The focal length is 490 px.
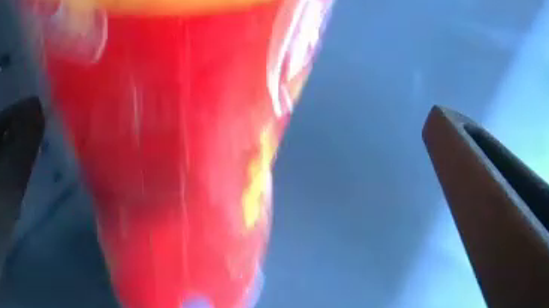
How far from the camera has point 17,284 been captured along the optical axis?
0.20m

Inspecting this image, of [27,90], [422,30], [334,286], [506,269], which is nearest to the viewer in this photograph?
[506,269]

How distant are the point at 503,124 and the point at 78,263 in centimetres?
25.4

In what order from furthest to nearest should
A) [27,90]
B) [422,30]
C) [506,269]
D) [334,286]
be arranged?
[422,30] > [334,286] > [27,90] > [506,269]

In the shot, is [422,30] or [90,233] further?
[422,30]

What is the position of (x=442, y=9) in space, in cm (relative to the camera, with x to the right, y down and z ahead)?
(11.8, -10.4, 37.1)

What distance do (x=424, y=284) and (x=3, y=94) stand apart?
203 mm

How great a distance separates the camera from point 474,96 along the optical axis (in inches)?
12.87

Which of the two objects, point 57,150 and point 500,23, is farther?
point 500,23

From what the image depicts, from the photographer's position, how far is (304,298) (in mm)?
229

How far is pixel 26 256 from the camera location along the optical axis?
206mm

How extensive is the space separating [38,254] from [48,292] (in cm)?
1.8

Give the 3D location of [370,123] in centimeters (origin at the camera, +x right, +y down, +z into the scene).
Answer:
(5.5, -1.8, 30.1)

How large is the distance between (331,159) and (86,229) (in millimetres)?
137

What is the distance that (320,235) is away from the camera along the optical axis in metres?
0.25

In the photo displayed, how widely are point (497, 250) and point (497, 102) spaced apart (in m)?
0.24

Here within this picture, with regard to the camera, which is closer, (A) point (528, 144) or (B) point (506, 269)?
(B) point (506, 269)

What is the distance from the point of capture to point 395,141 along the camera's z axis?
29.5 cm

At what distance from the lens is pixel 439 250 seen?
257 millimetres

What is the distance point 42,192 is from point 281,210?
118 millimetres

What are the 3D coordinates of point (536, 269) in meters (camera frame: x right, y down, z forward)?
(0.045, 0.020, 0.093)

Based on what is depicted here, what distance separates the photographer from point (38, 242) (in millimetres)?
210

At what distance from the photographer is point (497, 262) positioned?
10.4 cm
